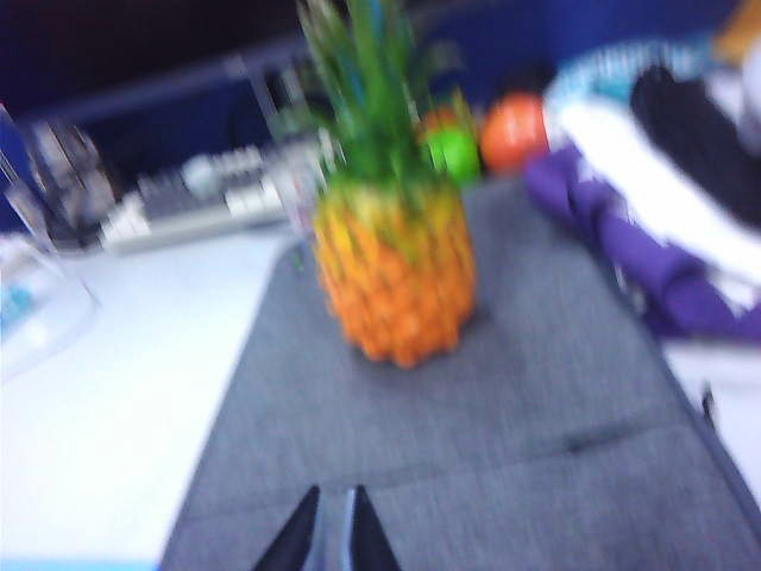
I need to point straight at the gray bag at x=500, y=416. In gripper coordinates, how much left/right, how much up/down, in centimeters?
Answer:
It's 6.8 cm right and 13.6 cm down in the gripper's frame.
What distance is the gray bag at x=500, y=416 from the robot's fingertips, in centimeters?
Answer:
21.7 cm, roughly.
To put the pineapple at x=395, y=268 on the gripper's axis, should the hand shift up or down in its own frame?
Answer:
You'd move down.
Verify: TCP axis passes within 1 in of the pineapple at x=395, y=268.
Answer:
no
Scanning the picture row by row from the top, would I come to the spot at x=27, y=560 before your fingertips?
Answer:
No.
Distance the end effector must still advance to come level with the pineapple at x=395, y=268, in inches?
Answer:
It's 8.0 in.
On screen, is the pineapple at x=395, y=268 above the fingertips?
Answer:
Yes.
